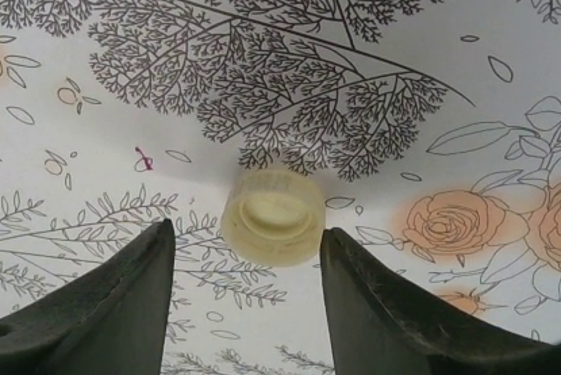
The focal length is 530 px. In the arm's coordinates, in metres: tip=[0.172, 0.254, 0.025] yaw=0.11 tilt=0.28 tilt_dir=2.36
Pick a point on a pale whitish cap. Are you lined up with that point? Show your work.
Pale whitish cap: pixel (273, 215)
Spot straight below the gripper: (252, 213)
Error right in the image: about 0.007 m
Error up in the image: about -0.001 m
Image right, in the arm's axes = (cos(yaw), sin(yaw)) = (cos(0.11), sin(0.11)) = (0.994, 0.110)
Image up, in the arm's axes = (-sin(yaw), cos(yaw)) = (-0.110, 0.994)
Move = error right * image right + error up * image up = 0.007 * (0.994, 0.110) + (-0.001) * (-0.110, 0.994) = (0.007, 0.000) m
Goal = tip + move = (0.172, 0.254) + (0.007, 0.000) = (0.179, 0.254) m
Length of the move = sqrt(0.007^2 + 0.000^2) = 0.007 m
Lined up (within 0.02 m)? 0.007 < 0.02, so yes
